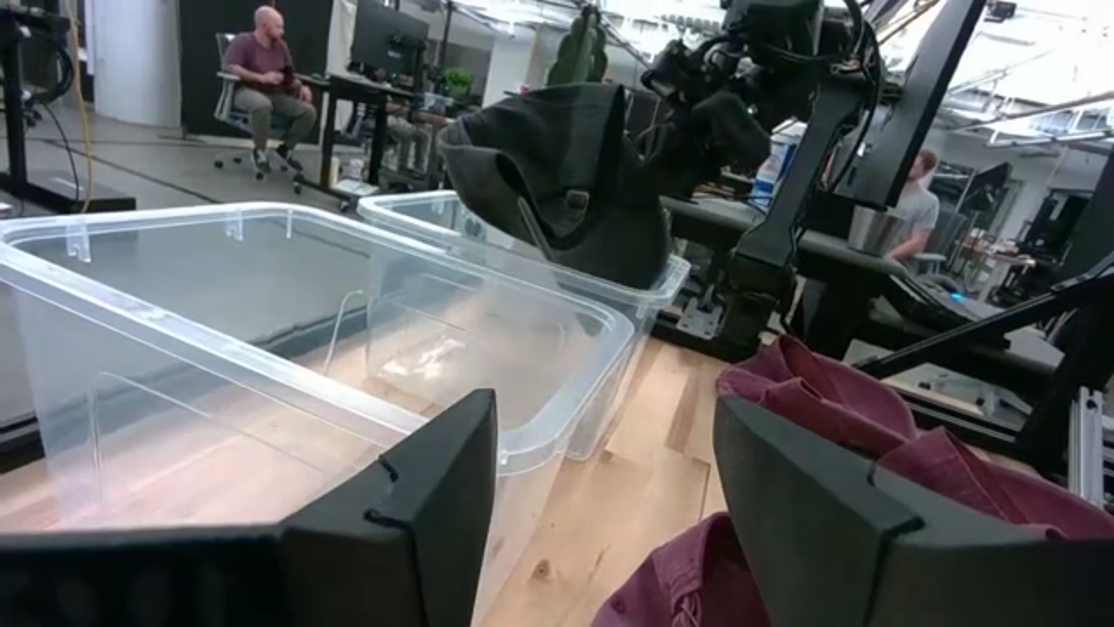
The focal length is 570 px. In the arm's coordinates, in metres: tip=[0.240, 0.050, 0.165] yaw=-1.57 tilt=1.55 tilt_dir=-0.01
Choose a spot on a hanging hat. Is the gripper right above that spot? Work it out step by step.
Hanging hat: pixel (561, 175)
Where the gripper would land: below the picture
Offset right in the picture ≈ -0.013 m
Offset up in the picture ≈ 0.326 m
Picture right, in the arm's axes = (cos(yaw), sin(yaw)) = (cos(-1.57), sin(-1.57)) = (0.001, -1.000)
Picture up, in the arm's axes = (-sin(yaw), cos(yaw)) = (1.000, 0.001)
Move = offset right * picture right + offset up * picture up = -0.013 * (0.001, -1.000) + 0.326 * (1.000, 0.001) = (0.326, 0.013) m
Target = tip + move = (0.240, 0.050) + (0.326, 0.013) = (0.566, 0.063) m
Length of the move = sqrt(0.326^2 + 0.013^2) = 0.326 m
Lined up (within 0.02 m)? 0.326 >= 0.02, so no
